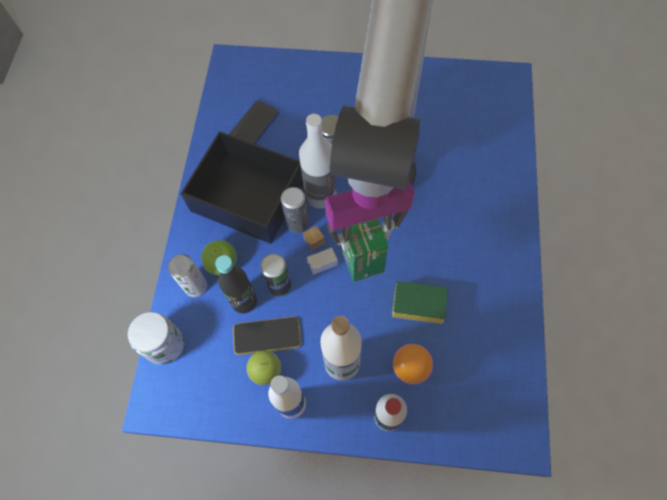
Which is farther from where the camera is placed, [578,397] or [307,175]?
[578,397]

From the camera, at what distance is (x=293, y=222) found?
1.295m

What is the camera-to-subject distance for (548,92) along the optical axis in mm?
2600

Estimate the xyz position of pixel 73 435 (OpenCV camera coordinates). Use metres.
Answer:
(-0.941, 0.672, 2.049)

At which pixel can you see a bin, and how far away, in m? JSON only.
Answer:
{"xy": [242, 186], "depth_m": 1.400}

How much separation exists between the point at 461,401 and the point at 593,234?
1430 millimetres

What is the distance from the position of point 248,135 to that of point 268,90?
156 millimetres

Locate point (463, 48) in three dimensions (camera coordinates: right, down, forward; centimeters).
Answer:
(62.2, -96.7, 271.4)

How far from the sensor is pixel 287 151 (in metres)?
1.441

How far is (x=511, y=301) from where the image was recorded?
1268 millimetres

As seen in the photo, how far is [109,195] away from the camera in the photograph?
2.443m

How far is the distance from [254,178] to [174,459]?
116.0 centimetres

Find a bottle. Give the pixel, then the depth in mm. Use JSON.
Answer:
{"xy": [235, 286], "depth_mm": 1132}

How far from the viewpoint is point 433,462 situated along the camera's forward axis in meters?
1.138

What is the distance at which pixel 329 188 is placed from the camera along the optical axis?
130.3cm

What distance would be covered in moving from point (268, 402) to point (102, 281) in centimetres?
136.4

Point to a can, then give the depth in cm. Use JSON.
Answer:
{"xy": [295, 209], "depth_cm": 123.4}

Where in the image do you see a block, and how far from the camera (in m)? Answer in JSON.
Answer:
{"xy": [313, 237], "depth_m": 1.303}

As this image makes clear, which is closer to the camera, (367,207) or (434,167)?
(367,207)

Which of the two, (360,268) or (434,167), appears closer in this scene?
(360,268)

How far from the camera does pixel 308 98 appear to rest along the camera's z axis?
1.505 m
